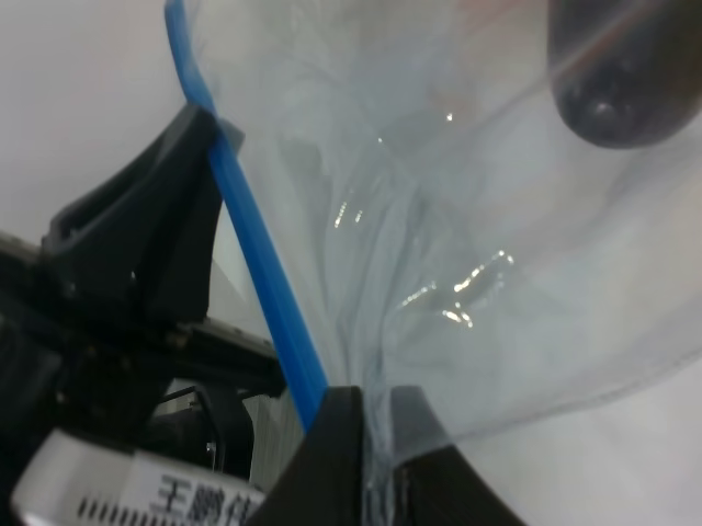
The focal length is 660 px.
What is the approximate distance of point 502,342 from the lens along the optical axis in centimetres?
27.5

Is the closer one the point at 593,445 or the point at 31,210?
the point at 593,445

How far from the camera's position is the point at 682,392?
239 mm

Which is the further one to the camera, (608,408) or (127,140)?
(127,140)

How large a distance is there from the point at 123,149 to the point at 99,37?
0.160 meters

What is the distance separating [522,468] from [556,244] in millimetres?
102

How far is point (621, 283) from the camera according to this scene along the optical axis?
0.258m

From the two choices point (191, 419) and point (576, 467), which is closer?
point (576, 467)

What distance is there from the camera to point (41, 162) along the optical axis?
0.860 meters

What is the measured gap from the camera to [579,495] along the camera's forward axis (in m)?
0.276

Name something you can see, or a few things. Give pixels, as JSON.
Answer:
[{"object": "dark eggplant", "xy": [624, 77]}]

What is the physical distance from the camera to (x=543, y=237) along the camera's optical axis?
27.8 cm

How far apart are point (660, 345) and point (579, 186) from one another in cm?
7.1

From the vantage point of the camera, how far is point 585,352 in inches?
10.34

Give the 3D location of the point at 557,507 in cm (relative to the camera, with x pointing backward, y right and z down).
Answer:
(-28.5, 8.9, 10.3)

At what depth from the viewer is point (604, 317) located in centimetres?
26.0

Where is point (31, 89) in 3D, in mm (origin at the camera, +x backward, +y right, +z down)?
(-780, -371, -208)

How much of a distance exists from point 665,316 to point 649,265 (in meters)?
0.020
